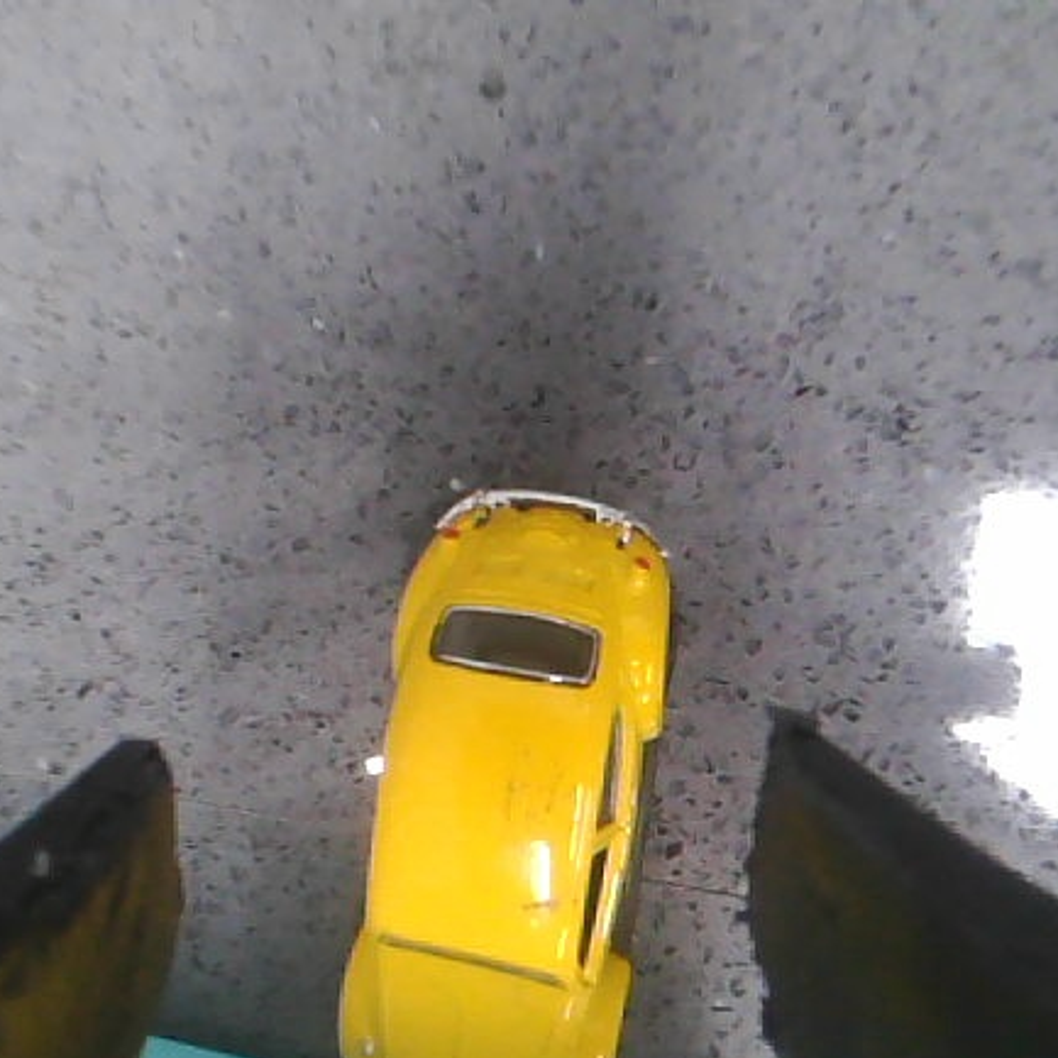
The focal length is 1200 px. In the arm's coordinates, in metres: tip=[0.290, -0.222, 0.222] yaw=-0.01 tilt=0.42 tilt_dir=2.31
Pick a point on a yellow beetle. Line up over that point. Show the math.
Yellow beetle: pixel (487, 983)
Where the gripper would land: (551, 758)
Error right in the picture: about -0.009 m
Error up in the picture: about -0.033 m
Picture right, in the arm's axes = (cos(yaw), sin(yaw)) = (cos(-0.01), sin(-0.01)) = (1.000, -0.010)
Picture up, in the arm's axes = (-sin(yaw), cos(yaw)) = (0.010, 1.000)
Move = error right * picture right + error up * picture up = -0.009 * (1.000, -0.010) + (-0.033) * (0.010, 1.000) = (-0.009, -0.033) m
Target = tip + move = (0.290, -0.222) + (-0.009, -0.033) = (0.281, -0.255) m
Distance to move = sqrt((-0.009)^2 + (-0.033)^2) = 0.034 m
Lined up already (within 0.02 m)? 0.034 >= 0.02, so no
